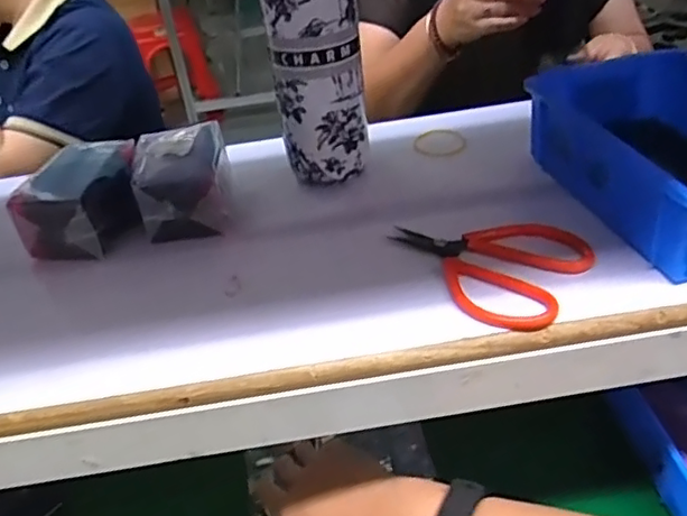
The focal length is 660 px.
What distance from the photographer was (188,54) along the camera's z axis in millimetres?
2700

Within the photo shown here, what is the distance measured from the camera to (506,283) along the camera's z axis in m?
0.397

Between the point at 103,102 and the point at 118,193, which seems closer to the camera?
the point at 118,193

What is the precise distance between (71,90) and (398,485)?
69.8cm

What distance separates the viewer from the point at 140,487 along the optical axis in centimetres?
61.5

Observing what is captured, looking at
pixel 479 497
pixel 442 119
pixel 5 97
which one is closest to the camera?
pixel 479 497

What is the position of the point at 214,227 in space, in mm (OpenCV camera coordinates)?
(-91, -22, 467)

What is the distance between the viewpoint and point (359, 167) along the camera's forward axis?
52.5 centimetres

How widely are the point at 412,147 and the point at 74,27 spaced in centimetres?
58.9

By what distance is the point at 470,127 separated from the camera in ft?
1.874

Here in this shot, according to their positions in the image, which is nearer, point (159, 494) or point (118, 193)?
point (118, 193)

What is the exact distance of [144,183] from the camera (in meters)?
0.452

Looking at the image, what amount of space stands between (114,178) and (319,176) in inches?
5.93

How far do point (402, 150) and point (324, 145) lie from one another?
8.5 centimetres

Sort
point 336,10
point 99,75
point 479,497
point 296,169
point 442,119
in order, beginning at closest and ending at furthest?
point 479,497 → point 336,10 → point 296,169 → point 442,119 → point 99,75

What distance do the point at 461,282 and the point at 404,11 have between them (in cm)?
67.8

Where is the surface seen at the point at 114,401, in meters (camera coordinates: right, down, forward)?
(-0.123, 0.077, 0.358)

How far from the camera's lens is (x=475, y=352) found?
1.206 feet

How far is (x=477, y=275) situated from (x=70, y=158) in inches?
11.89

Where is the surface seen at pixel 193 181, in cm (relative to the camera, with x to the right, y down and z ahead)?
(-10.2, -5.2, 45.2)

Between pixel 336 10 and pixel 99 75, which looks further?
pixel 99 75

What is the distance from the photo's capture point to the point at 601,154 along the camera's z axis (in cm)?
42.4

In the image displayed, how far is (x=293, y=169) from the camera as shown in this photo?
0.532 metres
